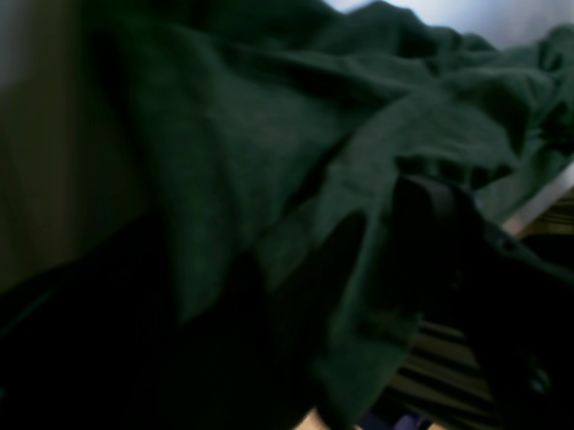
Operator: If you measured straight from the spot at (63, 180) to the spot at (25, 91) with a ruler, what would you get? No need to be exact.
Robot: About 0.02 m apart.
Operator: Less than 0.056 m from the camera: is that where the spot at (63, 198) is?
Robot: Nope
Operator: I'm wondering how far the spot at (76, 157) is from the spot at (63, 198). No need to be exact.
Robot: Just about 0.01 m.
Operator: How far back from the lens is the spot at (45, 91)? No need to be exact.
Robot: 0.08 m from the camera.
